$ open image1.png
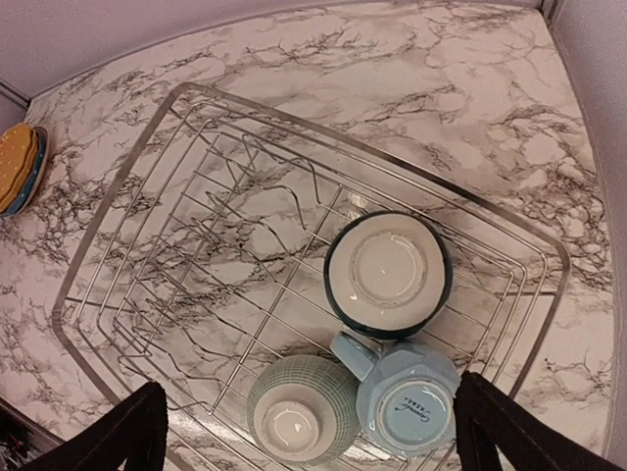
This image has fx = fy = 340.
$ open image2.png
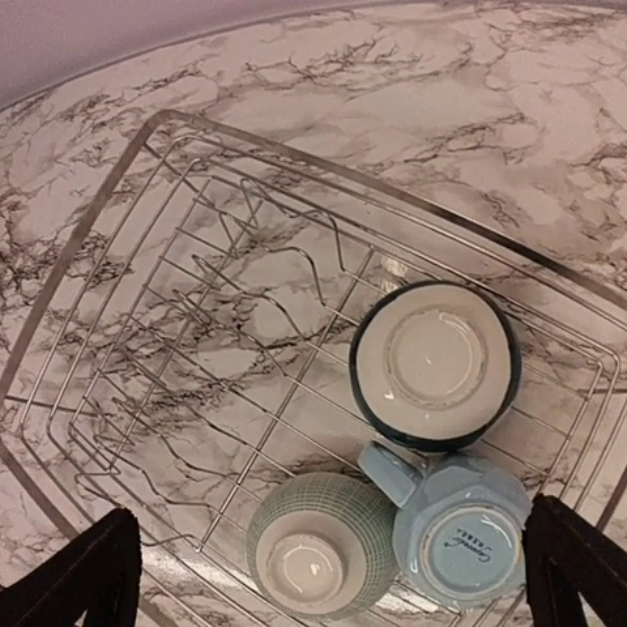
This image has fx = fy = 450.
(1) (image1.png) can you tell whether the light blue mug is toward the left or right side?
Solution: Right.
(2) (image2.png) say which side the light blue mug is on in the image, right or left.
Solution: Right.
